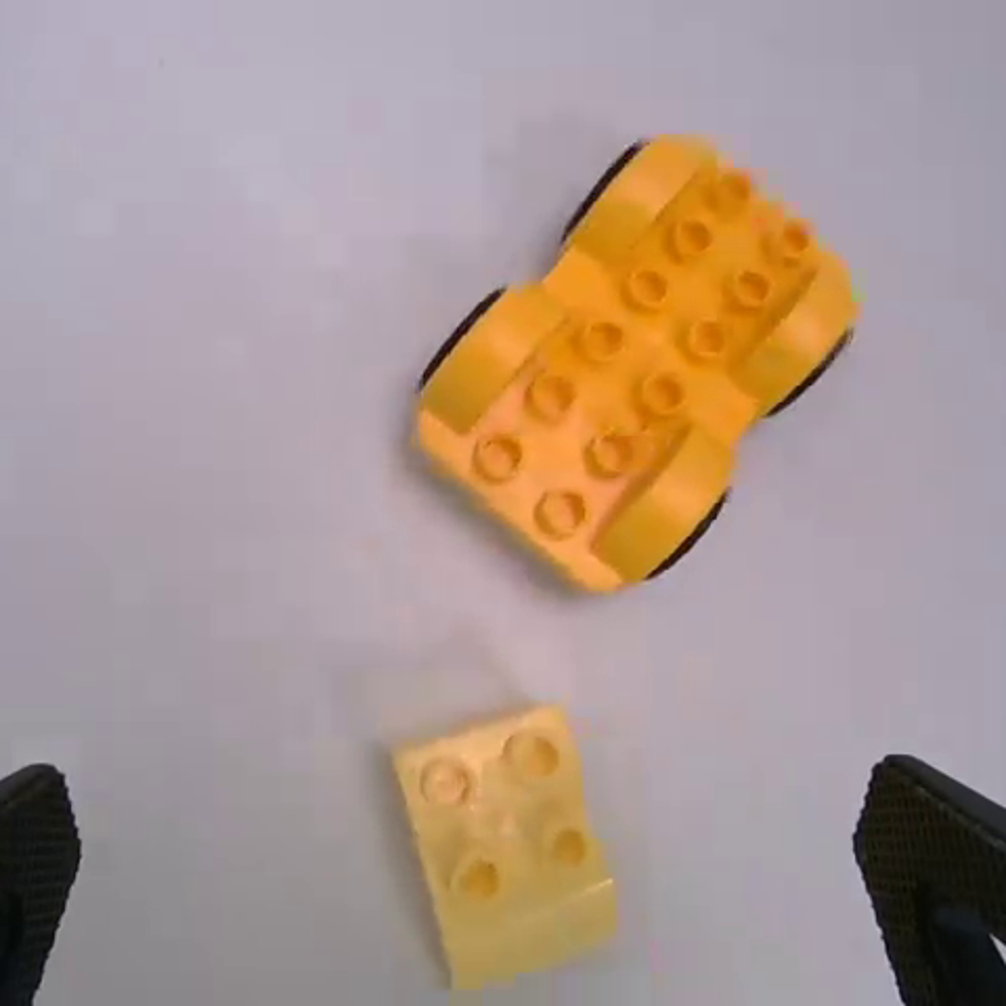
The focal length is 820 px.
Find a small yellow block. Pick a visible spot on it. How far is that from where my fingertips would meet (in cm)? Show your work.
Where the fingertips would meet: pixel (470, 807), depth: about 9.5 cm
Small yellow block: pixel (506, 843), depth: about 14.6 cm
Ahead = object depth - fingertip depth = 14.6 - 9.5 = 5.1 cm
Right of the fingertips: about 0.7 cm
Down from the fingertips: about 2.5 cm
Total distance = sqrt(ahead^2 + right^2 + down^2) = sqrt(5.1^2 + 0.7^2 + 2.5^2) = 5.7 cm
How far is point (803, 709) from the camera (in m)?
0.179
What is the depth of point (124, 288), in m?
0.170
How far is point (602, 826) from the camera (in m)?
0.166
